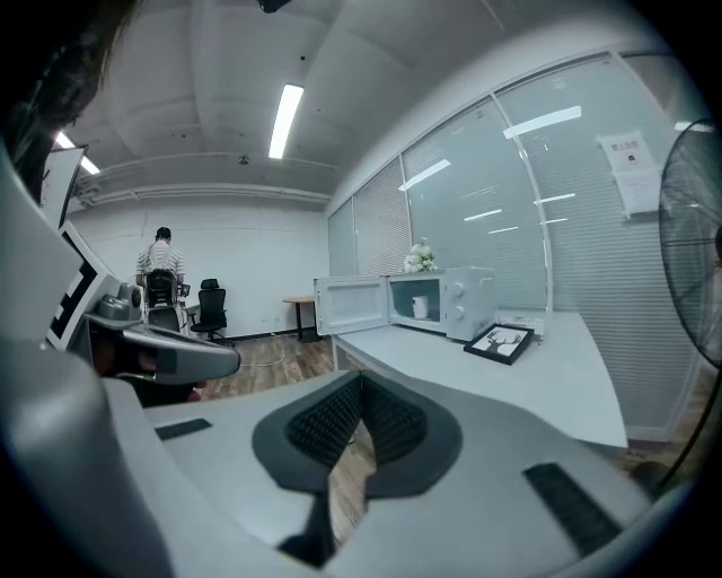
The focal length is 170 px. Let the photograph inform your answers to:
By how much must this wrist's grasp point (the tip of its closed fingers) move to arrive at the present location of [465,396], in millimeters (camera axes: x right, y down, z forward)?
(206, 156, 155)

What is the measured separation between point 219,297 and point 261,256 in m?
1.055

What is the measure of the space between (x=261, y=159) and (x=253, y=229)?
1.318 m

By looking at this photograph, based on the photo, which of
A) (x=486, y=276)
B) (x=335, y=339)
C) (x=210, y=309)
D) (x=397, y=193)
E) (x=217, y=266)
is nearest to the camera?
(x=486, y=276)

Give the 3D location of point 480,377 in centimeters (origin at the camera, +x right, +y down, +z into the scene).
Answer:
(26.1, 19.9, 30.4)

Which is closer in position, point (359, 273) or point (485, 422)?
point (485, 422)

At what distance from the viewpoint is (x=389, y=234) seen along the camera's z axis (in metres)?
1.849

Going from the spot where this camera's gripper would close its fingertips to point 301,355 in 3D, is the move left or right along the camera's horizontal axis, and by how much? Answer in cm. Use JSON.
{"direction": "left", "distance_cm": 81.4}

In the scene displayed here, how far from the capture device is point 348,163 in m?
2.510

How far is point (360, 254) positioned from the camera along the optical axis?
7.834 ft

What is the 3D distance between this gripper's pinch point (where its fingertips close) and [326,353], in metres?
2.330

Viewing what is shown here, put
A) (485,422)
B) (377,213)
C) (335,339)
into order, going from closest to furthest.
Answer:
(485,422)
(335,339)
(377,213)

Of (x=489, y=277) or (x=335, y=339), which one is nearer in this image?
(x=489, y=277)

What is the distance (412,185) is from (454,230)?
0.676 meters

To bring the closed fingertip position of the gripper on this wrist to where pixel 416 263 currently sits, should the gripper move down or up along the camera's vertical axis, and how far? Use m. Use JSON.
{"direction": "up", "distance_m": 0.152}

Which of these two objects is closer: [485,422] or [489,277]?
[485,422]

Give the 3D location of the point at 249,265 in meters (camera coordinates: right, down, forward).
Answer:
(-2.078, -0.395, 2.849)

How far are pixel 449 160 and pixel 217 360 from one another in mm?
1736

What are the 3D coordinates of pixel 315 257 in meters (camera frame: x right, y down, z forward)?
(-0.926, -0.588, 3.357)

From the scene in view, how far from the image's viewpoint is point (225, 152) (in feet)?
5.615

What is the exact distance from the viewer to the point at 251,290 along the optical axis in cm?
284.7

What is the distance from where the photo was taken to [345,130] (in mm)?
2221

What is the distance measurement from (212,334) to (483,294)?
358.4 centimetres

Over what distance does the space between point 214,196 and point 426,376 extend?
13.924 feet

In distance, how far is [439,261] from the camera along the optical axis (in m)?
1.338

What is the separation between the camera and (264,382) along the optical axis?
1.469 metres

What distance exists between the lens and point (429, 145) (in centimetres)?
126.0
